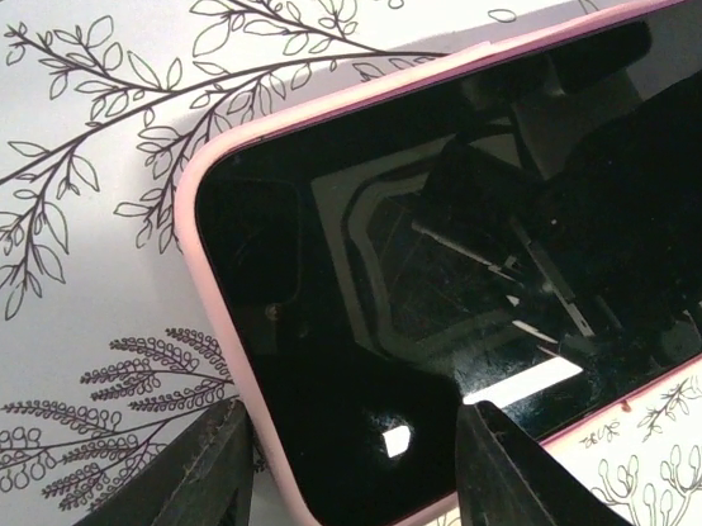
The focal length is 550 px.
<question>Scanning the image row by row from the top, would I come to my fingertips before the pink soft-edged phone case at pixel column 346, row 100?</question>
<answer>no</answer>
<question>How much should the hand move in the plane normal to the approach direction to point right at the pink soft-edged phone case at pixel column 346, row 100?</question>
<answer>left: 0.2 centimeters, up: 5.1 centimeters</answer>
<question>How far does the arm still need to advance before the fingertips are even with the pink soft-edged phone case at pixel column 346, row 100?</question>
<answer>2.5 centimeters</answer>
